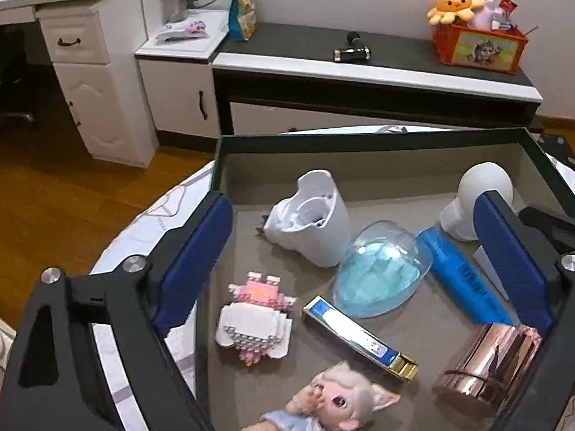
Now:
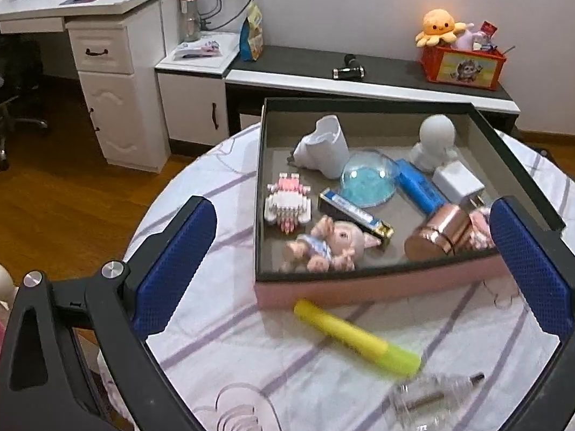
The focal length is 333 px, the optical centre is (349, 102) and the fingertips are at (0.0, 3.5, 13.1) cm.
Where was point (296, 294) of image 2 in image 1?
out of view
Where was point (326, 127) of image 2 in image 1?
[313, 189]
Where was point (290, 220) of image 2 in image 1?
[255, 351]
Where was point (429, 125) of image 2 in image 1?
[472, 180]
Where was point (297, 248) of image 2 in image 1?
out of view
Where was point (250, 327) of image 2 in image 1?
out of view
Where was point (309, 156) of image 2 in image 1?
[286, 239]
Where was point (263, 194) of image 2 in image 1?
[219, 299]
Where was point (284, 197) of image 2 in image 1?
[250, 316]
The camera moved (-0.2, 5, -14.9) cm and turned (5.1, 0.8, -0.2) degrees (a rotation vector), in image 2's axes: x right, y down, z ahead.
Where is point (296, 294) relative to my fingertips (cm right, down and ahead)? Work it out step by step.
Same point in image 1: out of view, so can't triangulate
Depth by eye ≈ 20.9 cm
Right of the camera ≈ -3.8 cm
Down from the camera ≈ 13.9 cm
Offset = (right, down, depth) − fingertips = (-3.8, 13.9, 20.9) − (0.0, 3.5, 13.1) = (-3.8, 10.4, 7.8) cm
Would closing now pinch that exact spot? no
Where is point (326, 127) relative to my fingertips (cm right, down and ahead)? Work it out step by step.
Same point in image 1: (313, 189)
Lens distortion: small
Without the rotation = (313, 189) rotated by (-5.1, -0.8, 0.2) degrees = (307, 222)
Parallax in y = 222 − 127 = 95 px
Pixels from centre = 222 − 102 = 120 px
Depth = (focal length × move down − pixels from centre × move ahead) ÷ parallax = (333 × 5 − 120 × (-14.9)) ÷ 95 = (1665 − (-1788)) ÷ 95 = 3453 ÷ 95 = 36.3 cm
Right of the camera = (x − centre x) × depth ÷ focal length = (326 − 349) × 36.3 ÷ 333 = -2.5 cm
Down from the camera = (y − centre y) × depth ÷ focal length = (127 − 102) × 36.3 ÷ 333 = 2.7 cm
Offset = (right, down, depth) − fingertips = (-2.5, 2.7, 36.3) − (0.0, 3.5, 13.1) = (-2.5, -0.8, 23.2) cm
Would closing now pinch that exact spot? no
